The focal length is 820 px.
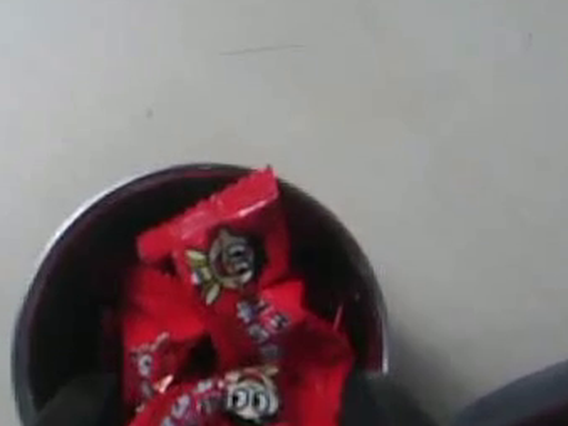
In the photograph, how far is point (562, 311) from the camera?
22.4 cm

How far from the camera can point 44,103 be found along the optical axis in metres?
0.232

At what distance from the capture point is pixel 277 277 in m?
0.145

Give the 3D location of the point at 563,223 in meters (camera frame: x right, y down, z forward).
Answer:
(0.075, 0.003, 0.228)

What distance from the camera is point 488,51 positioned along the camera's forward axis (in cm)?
23.7

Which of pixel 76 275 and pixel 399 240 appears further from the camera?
pixel 399 240

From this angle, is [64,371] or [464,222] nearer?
[64,371]

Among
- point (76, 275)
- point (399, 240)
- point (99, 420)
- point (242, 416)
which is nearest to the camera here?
point (99, 420)

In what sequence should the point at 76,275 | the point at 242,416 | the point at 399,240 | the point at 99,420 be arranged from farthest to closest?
the point at 399,240, the point at 76,275, the point at 242,416, the point at 99,420

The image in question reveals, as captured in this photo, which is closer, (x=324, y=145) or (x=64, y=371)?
(x=64, y=371)

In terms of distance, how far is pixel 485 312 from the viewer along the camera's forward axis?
0.732ft

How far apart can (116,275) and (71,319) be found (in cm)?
1.5

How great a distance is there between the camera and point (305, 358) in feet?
0.479

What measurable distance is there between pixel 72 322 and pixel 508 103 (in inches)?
5.37

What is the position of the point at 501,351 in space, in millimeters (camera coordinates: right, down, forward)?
(57, 36, 221)

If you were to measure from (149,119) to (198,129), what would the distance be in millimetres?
14

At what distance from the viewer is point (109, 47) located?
235mm

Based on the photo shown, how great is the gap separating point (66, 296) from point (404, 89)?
0.119m

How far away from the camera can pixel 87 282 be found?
0.166 metres

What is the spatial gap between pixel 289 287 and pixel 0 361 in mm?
109

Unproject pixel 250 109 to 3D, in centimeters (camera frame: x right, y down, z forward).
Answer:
(-1.0, -2.9, 23.3)

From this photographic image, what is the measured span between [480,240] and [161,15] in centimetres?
11.0

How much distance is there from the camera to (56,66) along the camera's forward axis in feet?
0.768
